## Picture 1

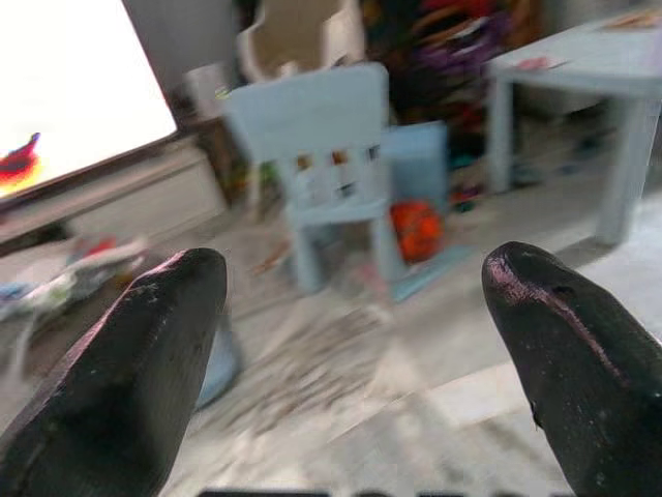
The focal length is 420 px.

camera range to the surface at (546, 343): 2.9 inches
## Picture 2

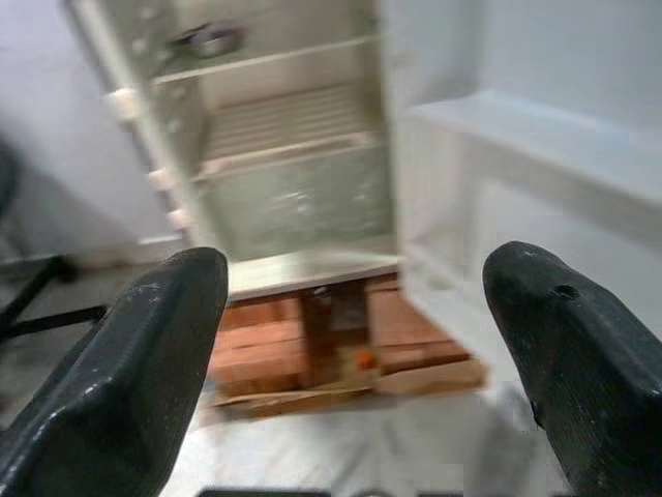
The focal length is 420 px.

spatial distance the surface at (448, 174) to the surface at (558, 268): 19.1 inches
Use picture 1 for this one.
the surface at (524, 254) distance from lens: 3.5 inches
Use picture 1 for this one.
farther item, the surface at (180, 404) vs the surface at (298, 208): The surface at (298, 208)
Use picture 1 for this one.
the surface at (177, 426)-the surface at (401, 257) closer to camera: The surface at (177, 426)
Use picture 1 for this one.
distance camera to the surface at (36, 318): 40.9 inches
